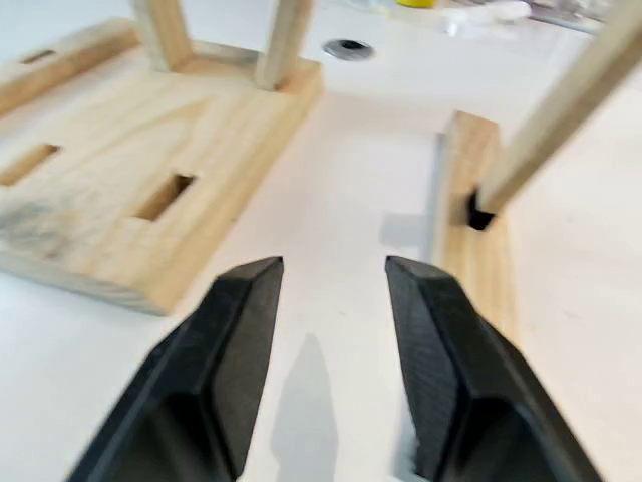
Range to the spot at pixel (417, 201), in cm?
approx. 19.1 cm
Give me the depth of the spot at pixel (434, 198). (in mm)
approx. 194 mm
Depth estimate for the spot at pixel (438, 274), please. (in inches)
approx. 3.0 in
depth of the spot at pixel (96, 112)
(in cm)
approx. 19.2 cm
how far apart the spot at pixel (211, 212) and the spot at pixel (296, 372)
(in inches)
approx. 3.4 in
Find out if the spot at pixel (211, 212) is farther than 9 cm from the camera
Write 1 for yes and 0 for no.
1
